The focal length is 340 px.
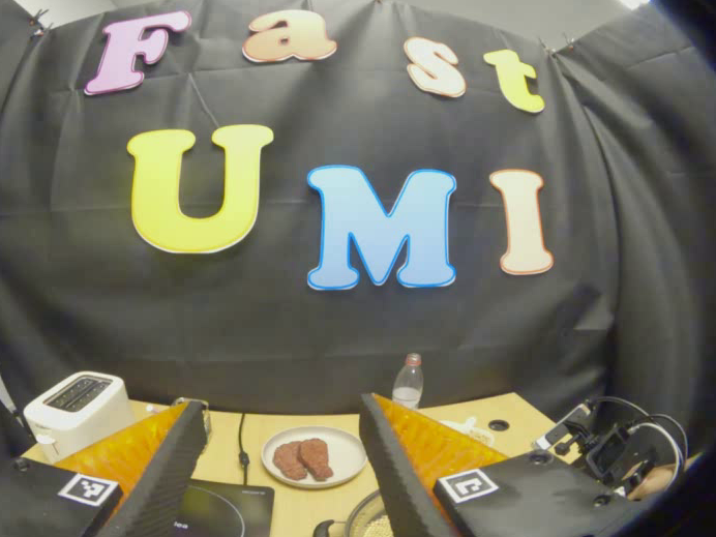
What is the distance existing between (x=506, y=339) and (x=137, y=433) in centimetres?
89.4

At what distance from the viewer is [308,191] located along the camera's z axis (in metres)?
0.69

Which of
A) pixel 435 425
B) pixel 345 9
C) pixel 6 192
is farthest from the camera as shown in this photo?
pixel 345 9

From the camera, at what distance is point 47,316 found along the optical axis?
561 mm

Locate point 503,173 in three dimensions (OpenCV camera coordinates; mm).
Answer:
(384, -261, 759)

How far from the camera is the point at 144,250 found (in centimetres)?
60.7

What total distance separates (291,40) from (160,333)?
89.9 cm

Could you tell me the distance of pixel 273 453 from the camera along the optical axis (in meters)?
0.56

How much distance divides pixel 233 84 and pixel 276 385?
82.5 centimetres

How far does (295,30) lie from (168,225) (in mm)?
666

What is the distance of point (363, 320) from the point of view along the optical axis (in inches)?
29.68

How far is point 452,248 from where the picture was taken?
77.4 centimetres

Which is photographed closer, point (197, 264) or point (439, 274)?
point (197, 264)

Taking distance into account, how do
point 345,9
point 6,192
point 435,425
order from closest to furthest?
point 435,425 < point 6,192 < point 345,9

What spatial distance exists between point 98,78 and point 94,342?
0.82 metres

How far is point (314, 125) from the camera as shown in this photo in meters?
0.67

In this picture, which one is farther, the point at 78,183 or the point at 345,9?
the point at 345,9

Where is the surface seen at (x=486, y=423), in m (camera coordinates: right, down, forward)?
(0.341, 0.422, 0.691)

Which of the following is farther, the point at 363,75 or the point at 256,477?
the point at 363,75

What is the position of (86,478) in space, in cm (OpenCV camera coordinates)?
(-6.6, 6.8, 4.8)

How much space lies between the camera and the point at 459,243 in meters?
0.78

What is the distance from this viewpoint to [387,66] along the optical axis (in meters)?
0.69

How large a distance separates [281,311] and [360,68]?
688mm
